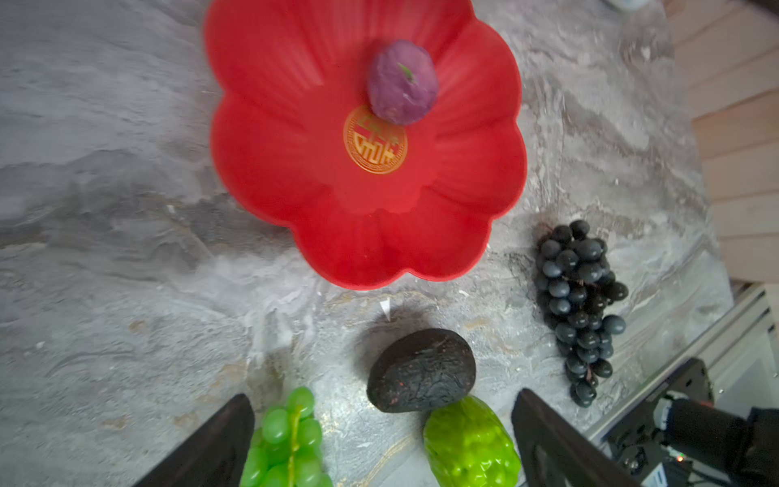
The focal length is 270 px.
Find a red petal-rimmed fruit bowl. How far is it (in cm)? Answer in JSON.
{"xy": [388, 197], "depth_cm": 24.8}
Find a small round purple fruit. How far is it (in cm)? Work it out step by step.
Pixel: (401, 76)
Opposite edges: (370, 67), (435, 99)
Span in the image = √((435 − 370)² + (99 − 67)²) = 72 px
True span ≈ 5.4 cm
Distance from the camera = focal length × true span / span in the image = 270 × 5.4 / 72 = 20.2 cm
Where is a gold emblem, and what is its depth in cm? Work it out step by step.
Pixel: (374, 139)
Opposite edges: (344, 125), (404, 159)
Span in the image = √((404 − 344)² + (159 − 125)²) = 69 px
True span ≈ 6.0 cm
Distance from the camera = focal length × true span / span in the image = 270 × 6.0 / 69 = 23.5 cm
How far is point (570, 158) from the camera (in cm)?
32.7
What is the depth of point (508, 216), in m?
0.29
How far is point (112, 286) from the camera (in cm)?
18.6
